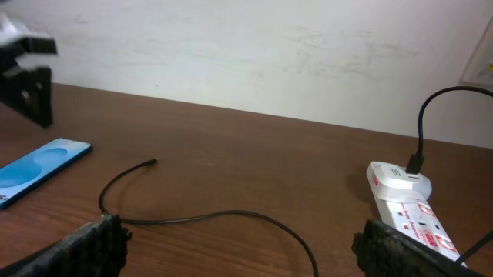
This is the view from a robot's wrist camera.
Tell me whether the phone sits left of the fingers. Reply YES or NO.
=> YES.
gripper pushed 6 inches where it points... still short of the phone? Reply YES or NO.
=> YES.
